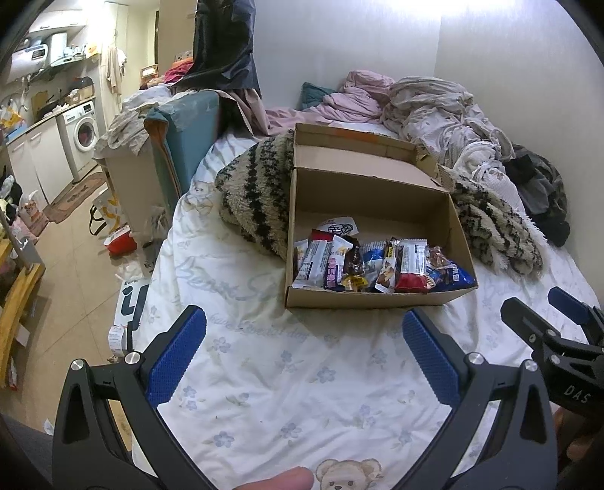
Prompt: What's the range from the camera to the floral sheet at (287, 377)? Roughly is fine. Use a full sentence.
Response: Measured from the camera, the floral sheet at (287, 377) is 245 mm away.

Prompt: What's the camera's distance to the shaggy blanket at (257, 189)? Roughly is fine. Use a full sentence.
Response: The shaggy blanket at (257, 189) sits 388 mm from the camera.

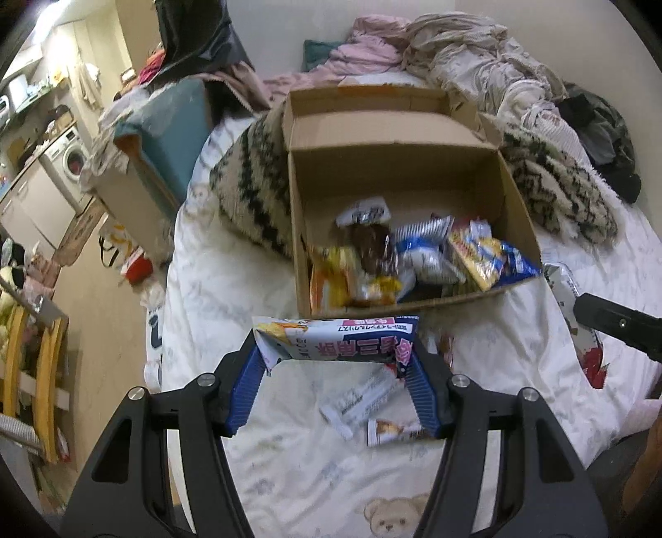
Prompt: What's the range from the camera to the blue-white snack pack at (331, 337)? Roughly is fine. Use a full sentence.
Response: Measured from the camera, the blue-white snack pack at (331, 337) is 100 mm away.

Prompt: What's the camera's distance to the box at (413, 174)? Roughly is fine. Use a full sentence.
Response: The box at (413, 174) sits 325 mm from the camera.

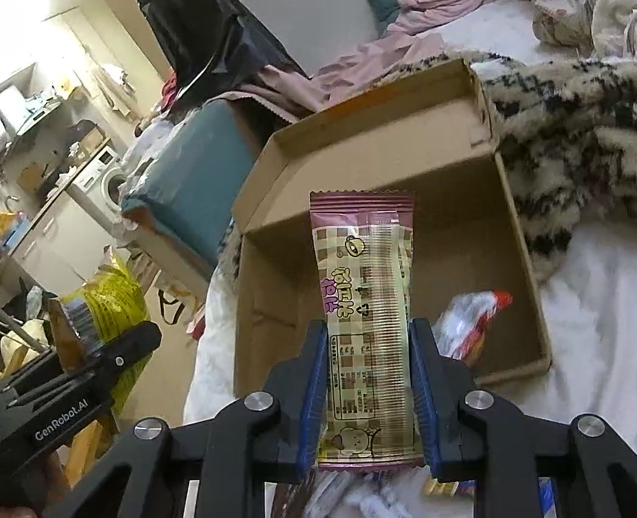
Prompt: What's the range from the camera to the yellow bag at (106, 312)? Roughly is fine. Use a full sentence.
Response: Measured from the camera, the yellow bag at (106, 312) is 202 mm away.

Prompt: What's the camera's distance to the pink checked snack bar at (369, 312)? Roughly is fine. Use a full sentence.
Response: The pink checked snack bar at (369, 312) sits 114 mm from the camera.

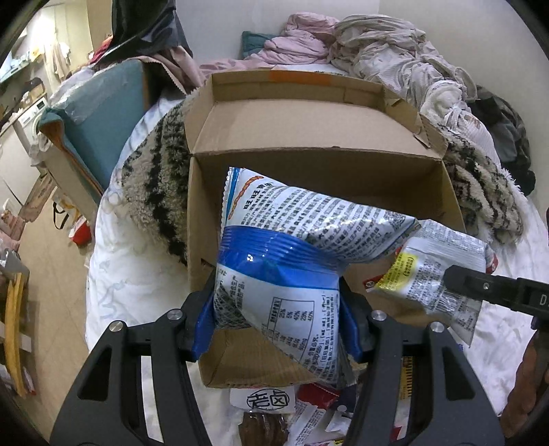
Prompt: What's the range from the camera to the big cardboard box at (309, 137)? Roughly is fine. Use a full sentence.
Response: Measured from the camera, the big cardboard box at (309, 137) is 185 mm away.

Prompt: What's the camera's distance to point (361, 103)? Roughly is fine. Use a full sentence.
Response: Point (361, 103) sits 304 mm from the camera.

